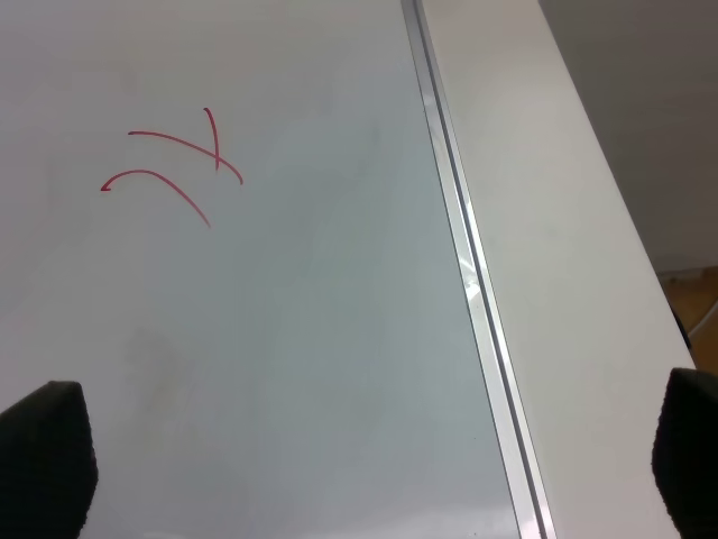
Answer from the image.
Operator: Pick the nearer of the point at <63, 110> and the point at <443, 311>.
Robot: the point at <443, 311>
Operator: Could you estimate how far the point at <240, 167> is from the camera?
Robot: around 51.2cm
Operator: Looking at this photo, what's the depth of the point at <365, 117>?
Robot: around 55.1cm
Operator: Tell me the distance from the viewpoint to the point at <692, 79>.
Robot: around 94.3cm
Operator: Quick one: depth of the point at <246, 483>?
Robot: around 36.4cm
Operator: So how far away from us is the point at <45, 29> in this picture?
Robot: around 61.4cm
